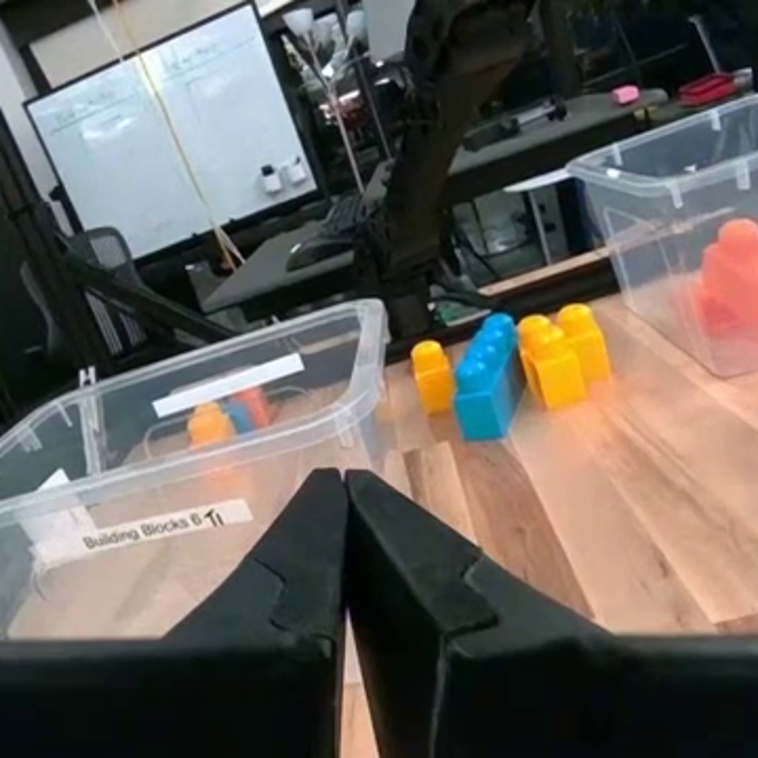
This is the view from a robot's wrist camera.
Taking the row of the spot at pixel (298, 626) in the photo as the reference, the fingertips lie above it.
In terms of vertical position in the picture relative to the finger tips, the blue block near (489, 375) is further up.
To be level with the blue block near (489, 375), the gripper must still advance 0.40 m.
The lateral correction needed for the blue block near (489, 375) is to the right.
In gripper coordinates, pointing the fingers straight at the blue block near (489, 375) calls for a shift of 0.15 m right and 0.13 m down.
